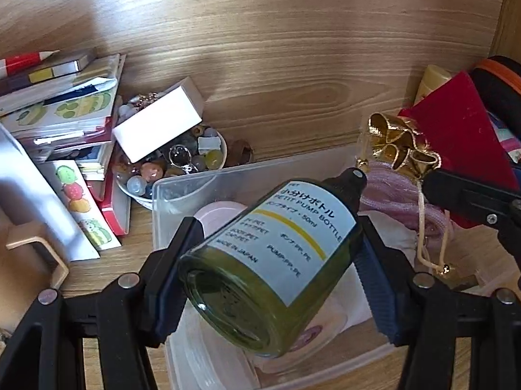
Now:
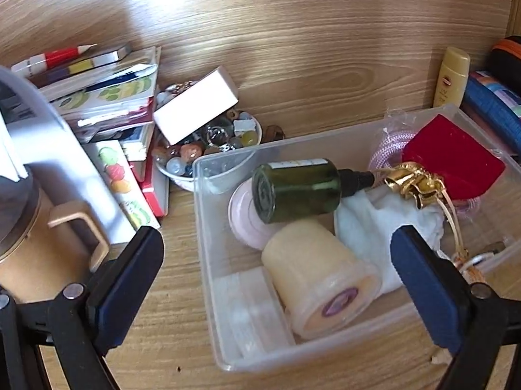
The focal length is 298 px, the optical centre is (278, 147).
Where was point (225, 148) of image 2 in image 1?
[187, 168]
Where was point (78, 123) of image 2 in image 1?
[34, 141]
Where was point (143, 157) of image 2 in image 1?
[101, 177]
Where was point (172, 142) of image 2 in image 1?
[132, 160]
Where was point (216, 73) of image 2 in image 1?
[180, 88]
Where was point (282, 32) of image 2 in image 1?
[254, 43]
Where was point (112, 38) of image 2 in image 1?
[76, 43]
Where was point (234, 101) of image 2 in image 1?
[198, 120]
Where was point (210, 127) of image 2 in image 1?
[172, 145]
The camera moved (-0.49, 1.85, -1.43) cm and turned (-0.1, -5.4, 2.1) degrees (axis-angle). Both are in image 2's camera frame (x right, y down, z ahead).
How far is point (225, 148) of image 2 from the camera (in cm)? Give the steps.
In image 1: (187, 168)
Lens distortion: small
Corrected for the turn = (187, 168) rotated by (0.1, 5.4, -2.1) degrees = (218, 170)
Disparity in y = 170 - 148 = 22 px
Pixels from centre = 170 - 147 = 23 px
Depth = (focal length * move down - pixels from centre * move ahead) / disparity = (298 * 1.85 - 23 * (-1.43)) / 22 = (551.3 - (-32.89)) / 22 = 584.19 / 22 = 26.6 cm
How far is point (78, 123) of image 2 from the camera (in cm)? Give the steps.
In image 1: (34, 141)
Lens distortion: too large to triangulate
Depth by eye: about 17.8 cm
